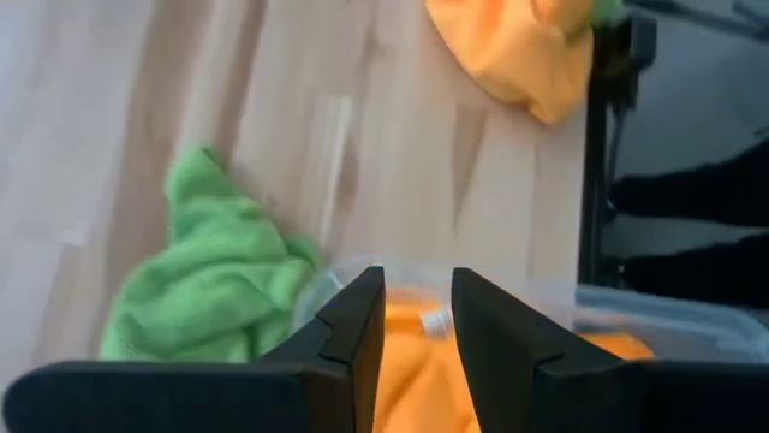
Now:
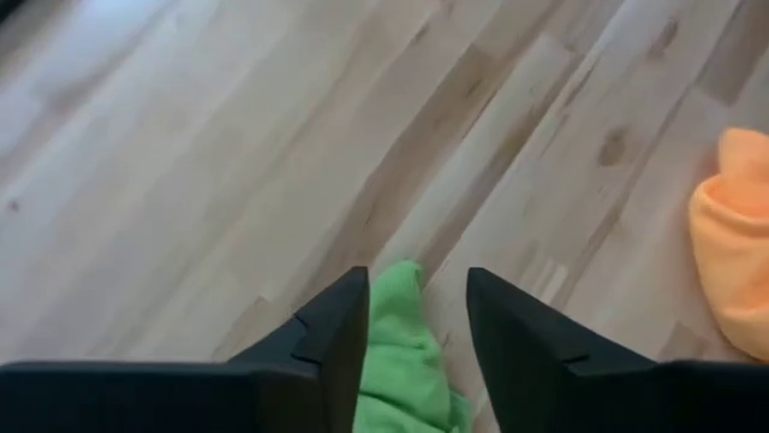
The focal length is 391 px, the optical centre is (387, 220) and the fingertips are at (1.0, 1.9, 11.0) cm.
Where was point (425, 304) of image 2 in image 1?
[237, 180]
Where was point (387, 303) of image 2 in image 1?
[190, 183]
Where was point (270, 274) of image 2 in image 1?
[71, 218]
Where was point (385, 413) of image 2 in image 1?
[216, 272]
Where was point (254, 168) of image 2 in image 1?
out of view
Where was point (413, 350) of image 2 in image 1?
[228, 214]
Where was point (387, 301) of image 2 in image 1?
[188, 184]
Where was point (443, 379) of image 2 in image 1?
[268, 226]
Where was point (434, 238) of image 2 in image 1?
[218, 119]
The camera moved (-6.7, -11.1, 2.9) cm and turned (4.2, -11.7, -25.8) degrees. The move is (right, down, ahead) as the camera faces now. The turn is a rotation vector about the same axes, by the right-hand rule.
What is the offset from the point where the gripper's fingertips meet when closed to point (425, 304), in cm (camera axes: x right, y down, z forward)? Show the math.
Match in image 1: (237, 180)
Lens distortion: small
With the camera's turn undone = (237, 180) rotated by (-4.2, 11.7, 25.8) degrees = (345, 169)
Shift in y = 169 − 304 = -135 px
Pixels from centre = 169 − 220 = -51 px
Depth = (focal length × move down − pixels from centre × move ahead) ÷ shift = (391 × (-11.1) − (-51) × 2.9) ÷ (-135) = (-4340.1 − (-147.9)) ÷ (-135) = -4192.2 ÷ (-135) = 31.1 cm
Right of the camera = (x − centre x) × depth ÷ focal length = (425 − 387) × 31.1 ÷ 391 = 3.0 cm
Down from the camera = (y − centre y) × depth ÷ focal length = (304 − 220) × 31.1 ÷ 391 = 6.7 cm
Offset = (right, down, depth) − fingertips = (3.0, 6.7, 31.1) − (1.0, 1.9, 11.0) = (2.0, 4.8, 20.1) cm
Between the fingers? no
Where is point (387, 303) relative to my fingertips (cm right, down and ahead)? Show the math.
Match in image 1: (190, 183)
Lens distortion: small
With the camera's turn undone = (190, 183) rotated by (-4.2, 11.7, 25.8) degrees = (307, 154)
Shift in y = 154 − 303 = -149 px
Pixels from centre = 154 − 220 = -66 px
Depth = (focal length × move down − pixels from centre × move ahead) ÷ shift = (391 × (-11.1) − (-66) × 2.9) ÷ (-149) = (-4340.1 − (-191.4)) ÷ (-149) = -4148.7 ÷ (-149) = 27.8 cm
Right of the camera = (x − centre x) × depth ÷ focal length = (387 − 387) × 27.8 ÷ 391 = 0.0 cm
Down from the camera = (y − centre y) × depth ÷ focal length = (303 − 220) × 27.8 ÷ 391 = 5.9 cm
Offset = (right, down, depth) − fingertips = (0.0, 5.9, 27.8) − (1.0, 1.9, 11.0) = (-1.0, 4.0, 16.8) cm
Between the fingers? no
